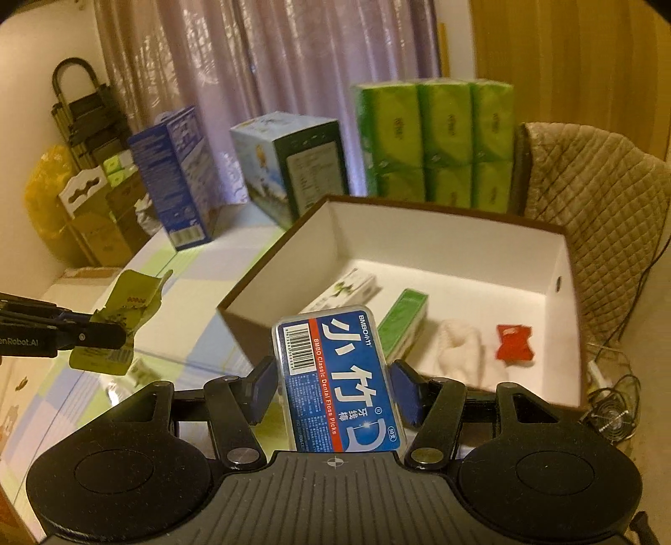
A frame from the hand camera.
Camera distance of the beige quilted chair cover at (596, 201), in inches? About 17.7 inches.
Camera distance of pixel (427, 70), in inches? About 40.8 inches.
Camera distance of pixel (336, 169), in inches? About 20.8 inches.
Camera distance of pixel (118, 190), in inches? About 41.9 inches.
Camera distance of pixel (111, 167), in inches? About 47.4 inches.
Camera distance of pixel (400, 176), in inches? About 17.7 inches.
